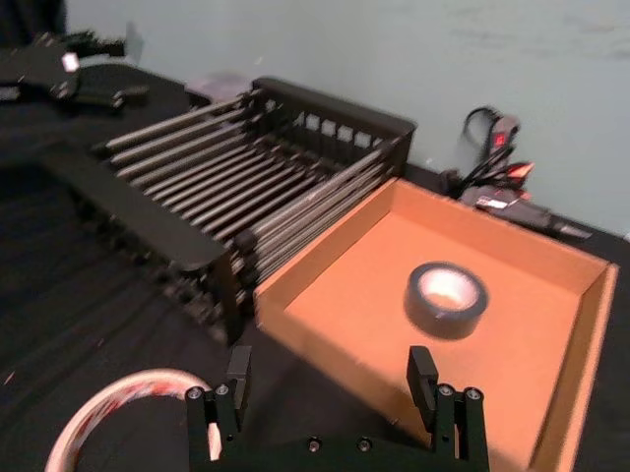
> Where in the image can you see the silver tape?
x=445, y=298
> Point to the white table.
I don't see the white table anywhere in the frame.
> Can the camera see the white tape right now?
yes
